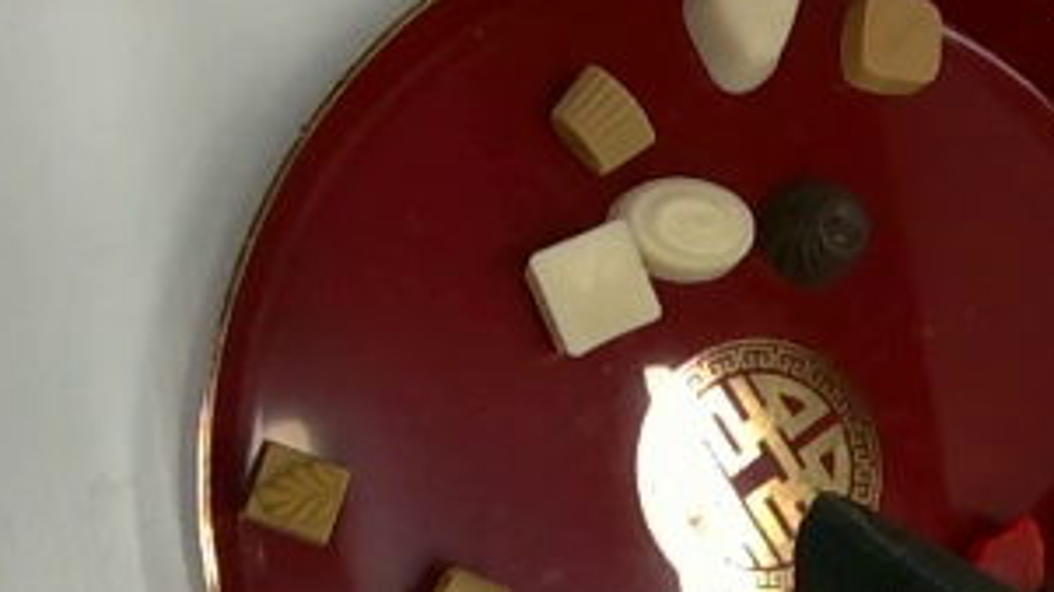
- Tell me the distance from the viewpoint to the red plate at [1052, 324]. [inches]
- Around 15.2 in
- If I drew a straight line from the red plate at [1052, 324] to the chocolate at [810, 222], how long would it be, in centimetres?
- Around 8.3 cm
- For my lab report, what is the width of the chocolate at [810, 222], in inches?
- Around 1.1 in
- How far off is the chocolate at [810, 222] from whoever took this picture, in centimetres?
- Around 36.3 cm
